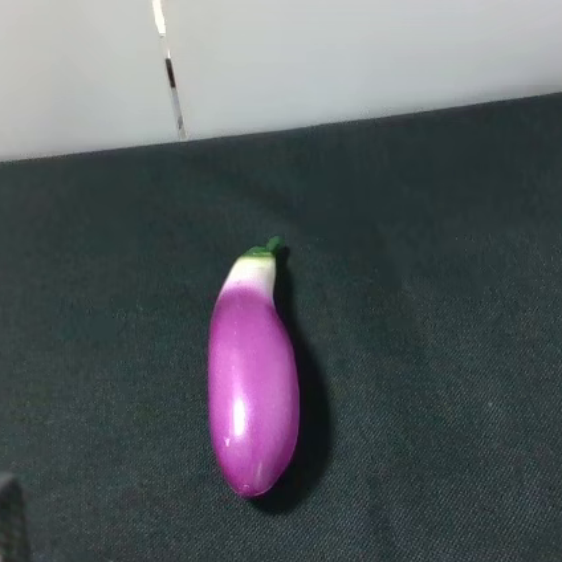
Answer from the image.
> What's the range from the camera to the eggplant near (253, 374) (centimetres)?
43.6
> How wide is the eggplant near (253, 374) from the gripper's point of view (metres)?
0.050
